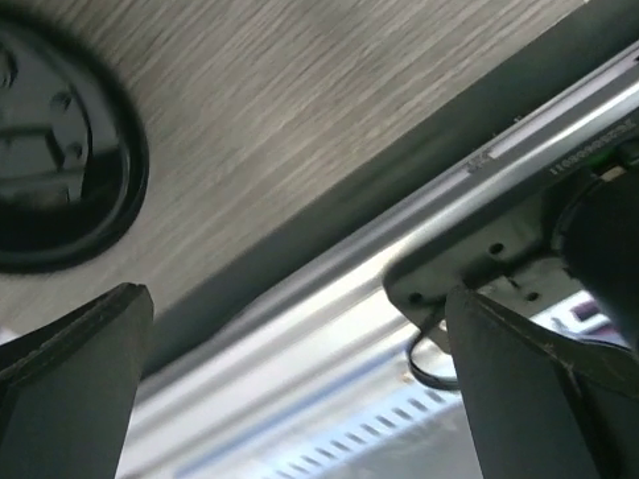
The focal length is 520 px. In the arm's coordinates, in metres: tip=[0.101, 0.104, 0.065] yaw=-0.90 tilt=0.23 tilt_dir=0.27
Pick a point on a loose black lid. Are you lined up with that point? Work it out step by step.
Loose black lid: at (7, 132)
Where the gripper would land: (285, 188)
Gap right in the image ~ -0.088 m
Gap up in the image ~ 0.030 m
Image right, in the arm's axes = (cos(yaw), sin(yaw)) = (cos(-0.90), sin(-0.90)) = (0.622, -0.783)
Image up, in the arm's axes = (-sin(yaw), cos(yaw)) = (0.783, 0.622)
Move = gap right * image right + gap up * image up = -0.088 * (0.622, -0.783) + 0.030 * (0.783, 0.622) = (-0.031, 0.088) m
Goal = tip + move = (0.101, 0.104) + (-0.031, 0.088) = (0.070, 0.192) m
Length of the move = sqrt((-0.031)**2 + 0.088**2) = 0.093 m
Lined up (within 0.02 m)? 0.093 >= 0.02, so no
